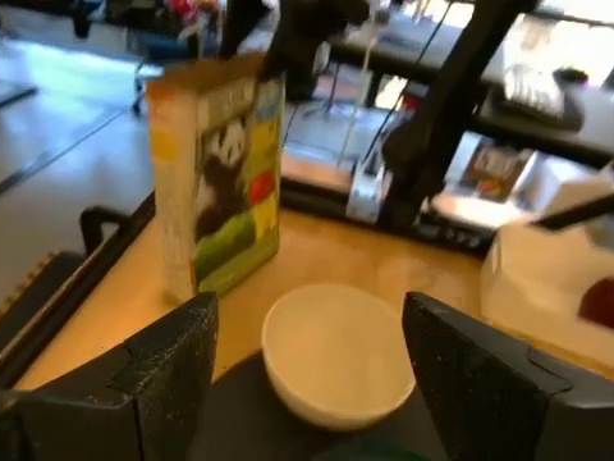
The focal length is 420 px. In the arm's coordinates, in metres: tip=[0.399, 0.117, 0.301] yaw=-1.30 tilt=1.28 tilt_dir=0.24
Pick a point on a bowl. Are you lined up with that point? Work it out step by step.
Bowl: pixel (334, 347)
Going straight down, the gripper lands: below the image
Gap right in the image: about 0.083 m
Gap up in the image: about 0.194 m
Image right, in the arm's axes = (cos(yaw), sin(yaw)) = (cos(-1.30), sin(-1.30)) = (0.267, -0.964)
Image up, in the arm's axes = (-sin(yaw), cos(yaw)) = (0.964, 0.267)
Move = gap right * image right + gap up * image up = 0.083 * (0.267, -0.964) + 0.194 * (0.964, 0.267) = (0.209, -0.028) m
Target = tip + move = (0.399, 0.117) + (0.209, -0.028) = (0.608, 0.089) m
Distance to move = sqrt(0.209^2 + (-0.028)^2) = 0.211 m
Lined up (within 0.02 m)? 0.211 >= 0.02, so no
